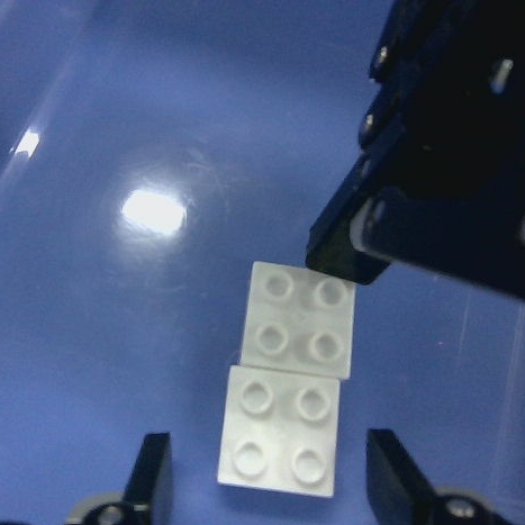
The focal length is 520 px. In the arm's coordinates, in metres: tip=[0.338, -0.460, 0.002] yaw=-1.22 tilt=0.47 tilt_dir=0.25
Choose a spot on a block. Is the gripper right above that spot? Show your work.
Block: pixel (280, 415)
Going straight down, the gripper lands at: (267, 458)
Error right in the picture ≈ 0.002 m
Error up in the picture ≈ 0.011 m
Picture right, in the arm's axes = (cos(yaw), sin(yaw)) = (cos(-1.22), sin(-1.22)) = (0.344, -0.939)
Picture up, in the arm's axes = (-sin(yaw), cos(yaw)) = (0.939, 0.344)
Move = error right × picture right + error up × picture up = 0.002 × (0.344, -0.939) + 0.011 × (0.939, 0.344) = (0.011, 0.002) m
Goal = tip + move = (0.338, -0.460) + (0.011, 0.002) = (0.349, -0.458) m
Distance to move = √(0.011² + 0.002²) = 0.011 m
Lined up (within 0.02 m)? 0.011 < 0.02, so yes
